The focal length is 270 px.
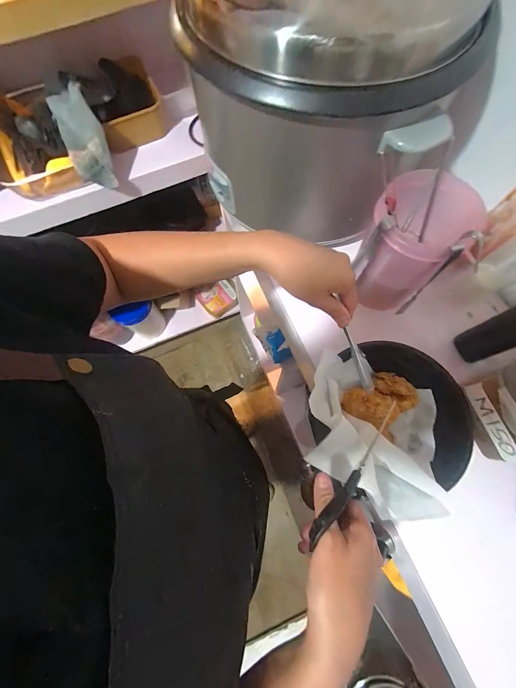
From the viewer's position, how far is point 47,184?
1.854 feet

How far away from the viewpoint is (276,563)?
1.05m

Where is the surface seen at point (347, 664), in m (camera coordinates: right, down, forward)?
(0.063, 0.225, 0.192)

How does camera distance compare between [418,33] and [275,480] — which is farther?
[275,480]

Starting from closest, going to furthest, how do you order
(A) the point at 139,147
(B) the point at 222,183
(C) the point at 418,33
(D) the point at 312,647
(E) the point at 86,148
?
(D) the point at 312,647
(C) the point at 418,33
(B) the point at 222,183
(E) the point at 86,148
(A) the point at 139,147

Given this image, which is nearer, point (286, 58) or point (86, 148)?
point (286, 58)

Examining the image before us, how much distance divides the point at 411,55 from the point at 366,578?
468 mm

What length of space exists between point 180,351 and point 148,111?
982 mm

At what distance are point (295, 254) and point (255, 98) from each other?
0.17 metres

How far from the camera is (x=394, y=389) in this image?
0.36m

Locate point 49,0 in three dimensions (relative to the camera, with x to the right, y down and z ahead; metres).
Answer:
(-0.309, -0.509, 0.404)

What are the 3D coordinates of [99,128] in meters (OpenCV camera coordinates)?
(-0.320, -0.434, 0.549)

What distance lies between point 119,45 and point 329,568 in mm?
977

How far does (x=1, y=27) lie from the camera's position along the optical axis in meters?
0.41

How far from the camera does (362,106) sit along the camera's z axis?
0.26 m

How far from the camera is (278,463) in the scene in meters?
1.21

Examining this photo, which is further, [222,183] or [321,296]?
[222,183]

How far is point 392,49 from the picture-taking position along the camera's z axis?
9.92 inches

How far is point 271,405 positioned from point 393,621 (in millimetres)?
858

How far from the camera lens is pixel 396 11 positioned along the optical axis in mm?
286

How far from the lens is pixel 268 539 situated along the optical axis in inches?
43.42

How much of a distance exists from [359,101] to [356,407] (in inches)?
13.05

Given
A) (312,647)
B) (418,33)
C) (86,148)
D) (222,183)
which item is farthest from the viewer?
(86,148)
